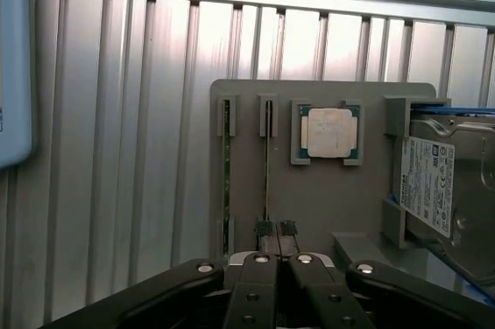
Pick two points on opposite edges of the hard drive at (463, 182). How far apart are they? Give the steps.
Actual span ~ 10.2 cm
Endpoints: (463, 112), (463, 276)
Apparent span = 276 - 112 = 164 px
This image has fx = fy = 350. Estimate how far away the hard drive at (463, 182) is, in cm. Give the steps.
Depth = focal length * actual span / apparent span = 350 * 10.2 / 164 = 21.8 cm
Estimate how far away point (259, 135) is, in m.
0.296
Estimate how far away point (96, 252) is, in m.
0.327
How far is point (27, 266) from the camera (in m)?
0.327
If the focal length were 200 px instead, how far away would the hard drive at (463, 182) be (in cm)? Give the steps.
Depth = focal length * actual span / apparent span = 200 * 10.2 / 164 = 12.4 cm
